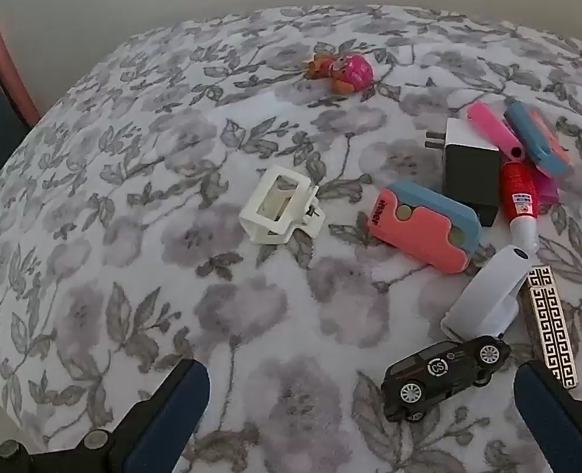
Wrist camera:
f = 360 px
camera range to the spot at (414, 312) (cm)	20.5
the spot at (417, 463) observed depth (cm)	15.4
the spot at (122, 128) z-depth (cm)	42.4
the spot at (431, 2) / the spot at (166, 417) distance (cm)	62.8
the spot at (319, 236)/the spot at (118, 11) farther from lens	spot at (118, 11)
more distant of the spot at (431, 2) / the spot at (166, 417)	spot at (431, 2)
